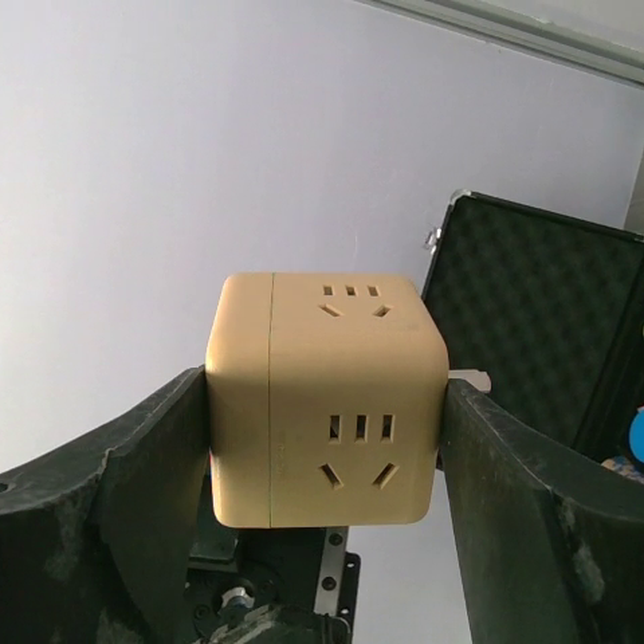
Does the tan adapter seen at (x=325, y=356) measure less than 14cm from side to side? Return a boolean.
True
